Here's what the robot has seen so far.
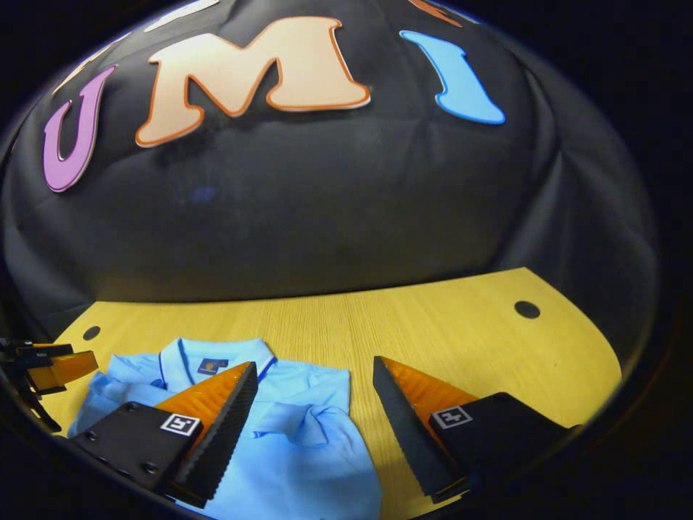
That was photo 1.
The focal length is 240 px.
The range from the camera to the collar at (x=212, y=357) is 24 cm.
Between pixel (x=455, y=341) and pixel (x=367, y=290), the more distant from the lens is pixel (x=367, y=290).
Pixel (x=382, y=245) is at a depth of 36 cm.
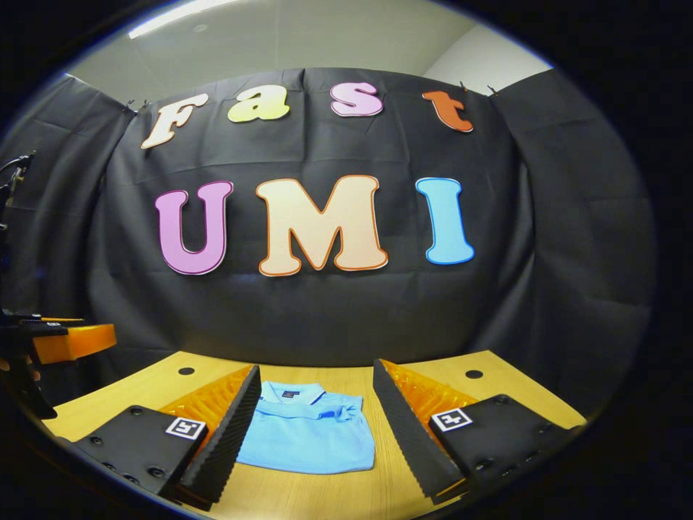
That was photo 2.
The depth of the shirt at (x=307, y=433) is 30 cm.
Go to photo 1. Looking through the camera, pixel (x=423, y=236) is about 37 cm away.
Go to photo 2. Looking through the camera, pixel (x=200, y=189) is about 56 cm away.
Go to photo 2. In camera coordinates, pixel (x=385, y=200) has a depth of 66 cm.
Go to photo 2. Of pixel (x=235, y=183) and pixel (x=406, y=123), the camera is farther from pixel (x=406, y=123).
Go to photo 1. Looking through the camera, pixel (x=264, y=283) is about 35 cm away.
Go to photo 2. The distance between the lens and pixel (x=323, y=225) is 62 cm.
